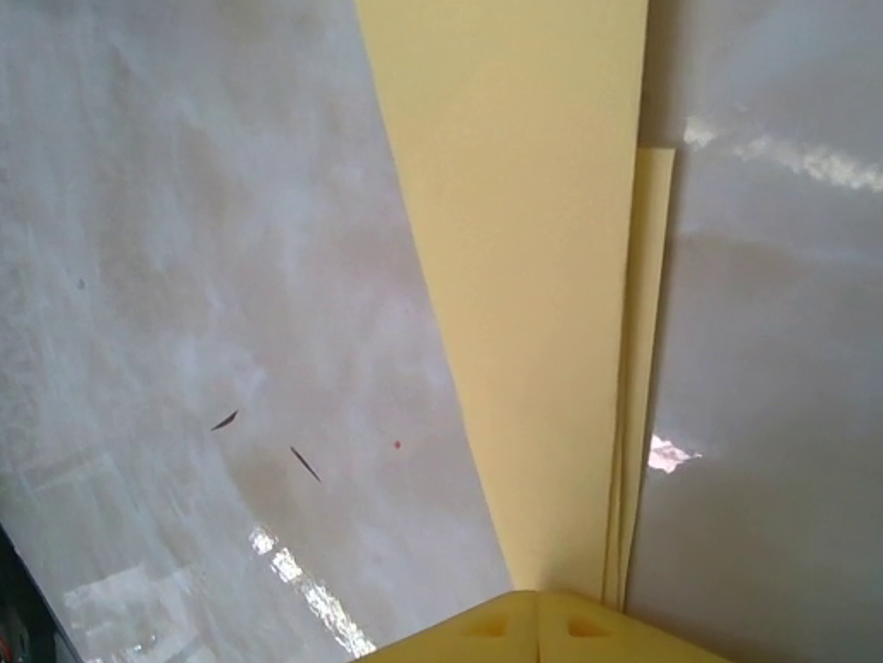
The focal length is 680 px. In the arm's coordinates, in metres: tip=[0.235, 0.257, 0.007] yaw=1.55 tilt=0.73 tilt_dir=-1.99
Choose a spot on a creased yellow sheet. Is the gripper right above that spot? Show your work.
Creased yellow sheet: at (506, 54)
Spot straight below the gripper: (546, 626)
Gap right in the image ≈ -0.002 m
Gap up in the image ≈ 0.074 m
Image right, in the arm's axes = (cos(yaw), sin(yaw)) = (cos(1.55), sin(1.55)) = (0.021, 1.000)
Image up, in the arm's axes = (-sin(yaw), cos(yaw)) = (-1.000, 0.021)
Move = gap right × image right + gap up × image up = -0.002 × (0.021, 1.000) + 0.074 × (-1.000, 0.021) = (-0.074, 0.000) m
New position = tip + move = (0.235, 0.257) + (-0.074, 0.000) = (0.161, 0.257) m
Length of the move = √((-0.074)² + 0.000²) = 0.074 m
Lined up (within 0.02 m)? 0.074 ≥ 0.02, so no
